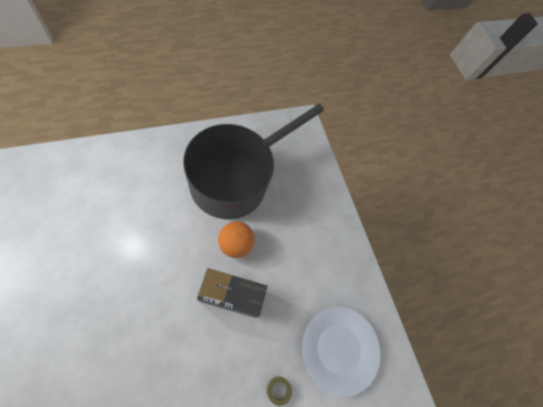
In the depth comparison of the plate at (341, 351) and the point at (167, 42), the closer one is the plate at (341, 351).
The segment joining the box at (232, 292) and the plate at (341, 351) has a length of 10.9 inches.
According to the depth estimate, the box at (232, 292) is 24.8 inches from the camera.
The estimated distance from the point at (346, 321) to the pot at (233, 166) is 18.3 inches.
